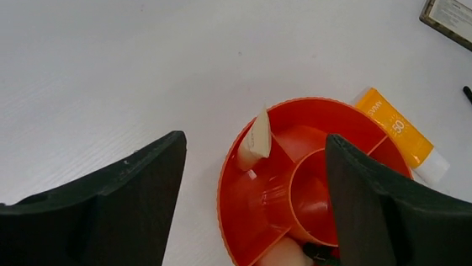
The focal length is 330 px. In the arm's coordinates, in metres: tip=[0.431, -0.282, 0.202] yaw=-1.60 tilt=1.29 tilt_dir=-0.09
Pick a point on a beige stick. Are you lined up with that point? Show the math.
Beige stick: at (255, 139)
Spot straight below the gripper: (230, 177)
Error right in the picture ≈ 0.007 m
Error up in the picture ≈ 0.010 m
Picture right, in the arm's axes = (cos(yaw), sin(yaw)) = (cos(-1.60), sin(-1.60)) = (-0.029, -1.000)
Picture up, in the arm's axes = (-sin(yaw), cos(yaw)) = (1.000, -0.029)
Move = error right * picture right + error up * picture up = 0.007 * (-0.029, -1.000) + 0.010 * (1.000, -0.029) = (0.010, -0.007) m
Goal = tip + move = (0.431, -0.282) + (0.010, -0.007) = (0.441, -0.289) m
Distance to move = sqrt(0.010^2 + (-0.007)^2) = 0.012 m
Lined up (within 0.02 m)? 0.012 < 0.02, so yes
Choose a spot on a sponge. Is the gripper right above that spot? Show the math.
Sponge: at (281, 265)
Spot straight below the gripper: (230, 177)
Error right in the picture ≈ 0.037 m
Error up in the picture ≈ -0.058 m
Picture right, in the arm's axes = (cos(yaw), sin(yaw)) = (cos(-1.60), sin(-1.60)) = (-0.029, -1.000)
Picture up, in the arm's axes = (-sin(yaw), cos(yaw)) = (1.000, -0.029)
Move = error right * picture right + error up * picture up = 0.037 * (-0.029, -1.000) + (-0.058) * (1.000, -0.029) = (-0.059, -0.035) m
Goal = tip + move = (0.431, -0.282) + (-0.059, -0.035) = (0.372, -0.317) m
Distance to move = sqrt((-0.059)^2 + (-0.035)^2) = 0.069 m
Lined up (within 0.02 m)? 0.069 >= 0.02, so no
